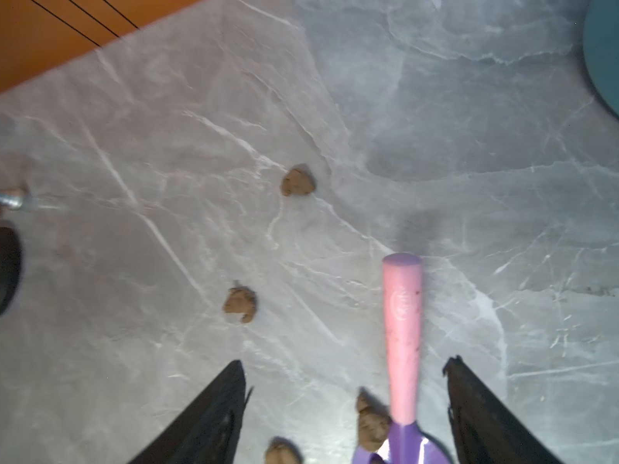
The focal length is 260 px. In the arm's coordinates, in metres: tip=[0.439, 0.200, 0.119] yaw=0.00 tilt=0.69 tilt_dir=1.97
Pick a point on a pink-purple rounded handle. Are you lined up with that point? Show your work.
Pink-purple rounded handle: at (401, 265)
Spot straight below the gripper: (383, 331)
Error right in the image ≈ 0.014 m
Error up in the image ≈ 0.039 m
Image right, in the arm's axes = (cos(yaw), sin(yaw)) = (cos(0.00), sin(0.00)) = (1.000, 0.000)
Image up, in the arm's axes = (-sin(yaw), cos(yaw)) = (0.000, 1.000)
Move = error right * image right + error up * image up = 0.014 * (1.000, 0.000) + 0.039 * (0.000, 1.000) = (0.014, 0.039) m
Goal = tip + move = (0.439, 0.200) + (0.014, 0.039) = (0.453, 0.239) m
Distance to move = sqrt(0.014^2 + 0.039^2) = 0.041 m
Lined up (within 0.02 m)? 0.041 >= 0.02, so no
